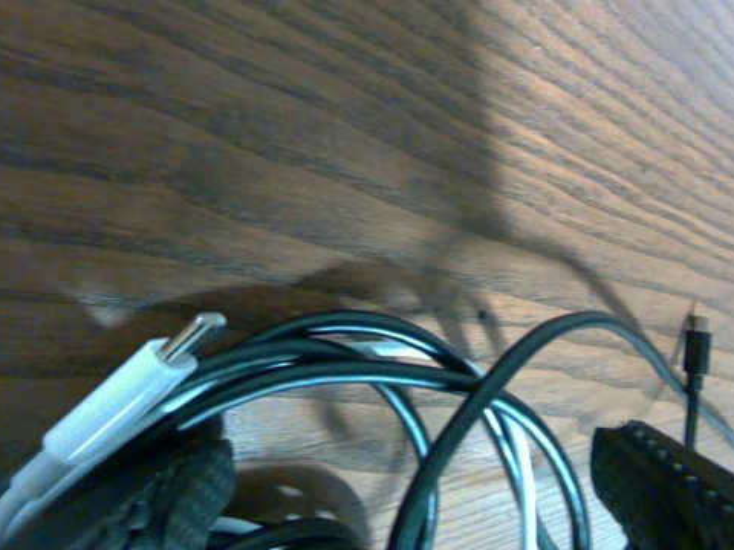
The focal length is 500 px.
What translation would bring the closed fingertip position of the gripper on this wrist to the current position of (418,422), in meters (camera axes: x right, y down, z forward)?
(0.006, 0.002, 0.026)

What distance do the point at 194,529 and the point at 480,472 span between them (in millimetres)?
105

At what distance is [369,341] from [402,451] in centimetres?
3.8

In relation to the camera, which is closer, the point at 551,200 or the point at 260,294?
the point at 260,294

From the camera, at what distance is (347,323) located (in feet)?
0.336

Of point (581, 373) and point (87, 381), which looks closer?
point (87, 381)

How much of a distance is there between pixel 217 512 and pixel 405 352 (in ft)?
0.174

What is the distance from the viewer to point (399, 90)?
100mm

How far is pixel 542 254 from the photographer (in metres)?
0.140

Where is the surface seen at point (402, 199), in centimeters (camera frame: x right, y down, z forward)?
(0.8, -1.6, 10.8)

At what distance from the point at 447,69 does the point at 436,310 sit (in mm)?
56

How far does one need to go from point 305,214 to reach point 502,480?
11.8 centimetres

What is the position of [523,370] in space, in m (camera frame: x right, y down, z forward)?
(0.049, 0.030, 0.151)

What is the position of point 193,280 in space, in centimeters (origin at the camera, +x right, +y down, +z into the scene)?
(-3.0, 0.1, 8.9)

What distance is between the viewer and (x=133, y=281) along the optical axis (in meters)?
0.084

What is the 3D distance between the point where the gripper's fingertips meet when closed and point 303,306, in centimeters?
3.4

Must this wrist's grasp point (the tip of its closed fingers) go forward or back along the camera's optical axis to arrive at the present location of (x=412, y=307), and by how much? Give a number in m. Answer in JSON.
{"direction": "forward", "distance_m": 0.024}

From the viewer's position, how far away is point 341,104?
94mm

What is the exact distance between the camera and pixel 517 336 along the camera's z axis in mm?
144

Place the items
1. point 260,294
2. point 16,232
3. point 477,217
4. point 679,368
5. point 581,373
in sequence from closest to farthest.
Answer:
1. point 16,232
2. point 260,294
3. point 477,217
4. point 581,373
5. point 679,368

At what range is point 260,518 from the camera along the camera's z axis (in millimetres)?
112

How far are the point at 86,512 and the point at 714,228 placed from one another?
9.11 inches

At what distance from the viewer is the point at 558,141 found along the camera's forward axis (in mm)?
130

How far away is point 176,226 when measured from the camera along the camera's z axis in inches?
3.35

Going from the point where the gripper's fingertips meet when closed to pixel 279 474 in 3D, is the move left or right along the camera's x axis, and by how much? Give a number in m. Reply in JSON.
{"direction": "left", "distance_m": 0.026}

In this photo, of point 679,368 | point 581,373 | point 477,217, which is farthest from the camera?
point 679,368

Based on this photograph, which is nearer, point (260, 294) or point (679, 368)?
point (260, 294)
